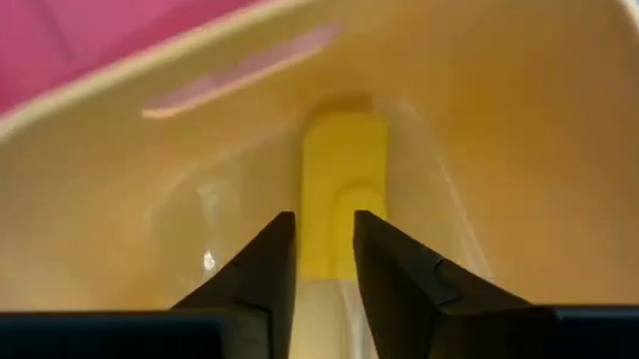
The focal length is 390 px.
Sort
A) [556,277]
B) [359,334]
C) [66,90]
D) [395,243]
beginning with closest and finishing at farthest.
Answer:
[66,90] → [395,243] → [556,277] → [359,334]

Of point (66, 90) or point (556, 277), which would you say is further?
point (556, 277)

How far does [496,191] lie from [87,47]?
0.503 ft

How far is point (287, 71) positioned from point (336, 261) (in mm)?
69

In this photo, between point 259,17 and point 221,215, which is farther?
point 221,215

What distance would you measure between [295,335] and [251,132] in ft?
0.25

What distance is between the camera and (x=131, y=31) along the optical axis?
0.14 meters

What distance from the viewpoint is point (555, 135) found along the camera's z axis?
4.05 inches

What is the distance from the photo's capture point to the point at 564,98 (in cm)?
9.5

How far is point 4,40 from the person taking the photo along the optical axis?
12.9cm

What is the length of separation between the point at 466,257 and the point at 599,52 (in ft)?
0.29

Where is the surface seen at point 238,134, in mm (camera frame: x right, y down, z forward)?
(-29, -16, 135)

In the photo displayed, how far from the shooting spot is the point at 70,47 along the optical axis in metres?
0.13

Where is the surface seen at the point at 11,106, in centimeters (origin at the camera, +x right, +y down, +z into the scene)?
(-11.1, -2.6, 13.0)

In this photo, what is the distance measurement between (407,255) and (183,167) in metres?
0.09

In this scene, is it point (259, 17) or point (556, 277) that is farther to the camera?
point (556, 277)

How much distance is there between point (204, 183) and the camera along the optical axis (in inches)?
5.41

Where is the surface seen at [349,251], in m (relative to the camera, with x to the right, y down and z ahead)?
(0.010, 0.026, 0.140)

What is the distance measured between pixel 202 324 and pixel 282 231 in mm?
56

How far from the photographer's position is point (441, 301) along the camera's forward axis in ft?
0.21

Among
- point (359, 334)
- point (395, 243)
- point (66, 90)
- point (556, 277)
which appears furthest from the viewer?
point (359, 334)

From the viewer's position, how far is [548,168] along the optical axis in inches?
4.34

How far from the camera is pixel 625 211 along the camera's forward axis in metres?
0.10
